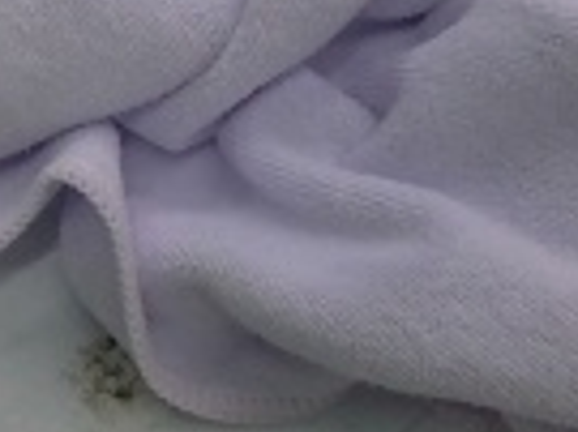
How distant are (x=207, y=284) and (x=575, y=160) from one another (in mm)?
73

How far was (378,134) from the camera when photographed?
18.9 centimetres

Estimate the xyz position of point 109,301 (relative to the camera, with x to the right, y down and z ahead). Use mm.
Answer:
(-37, 17, 194)

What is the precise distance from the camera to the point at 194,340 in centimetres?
19.3

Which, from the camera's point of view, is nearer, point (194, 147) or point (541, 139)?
point (541, 139)

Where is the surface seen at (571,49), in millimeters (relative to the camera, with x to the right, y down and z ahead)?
(52, -31, 170)

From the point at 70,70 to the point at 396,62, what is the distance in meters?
0.070

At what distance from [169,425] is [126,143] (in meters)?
0.060

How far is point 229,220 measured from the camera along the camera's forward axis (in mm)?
191

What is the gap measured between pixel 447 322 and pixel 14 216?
0.090 meters

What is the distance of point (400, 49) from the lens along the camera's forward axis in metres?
0.209

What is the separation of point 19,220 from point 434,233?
0.271 feet

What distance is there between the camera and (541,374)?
0.155 m

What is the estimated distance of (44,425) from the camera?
19.0cm

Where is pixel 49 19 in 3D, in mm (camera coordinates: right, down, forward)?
(-48, -39, 182)

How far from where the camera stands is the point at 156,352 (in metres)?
0.189

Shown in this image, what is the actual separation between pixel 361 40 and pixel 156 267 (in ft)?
0.234

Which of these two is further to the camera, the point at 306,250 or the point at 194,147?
the point at 194,147

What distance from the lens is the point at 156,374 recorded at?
188 mm

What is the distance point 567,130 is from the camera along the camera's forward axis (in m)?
0.173
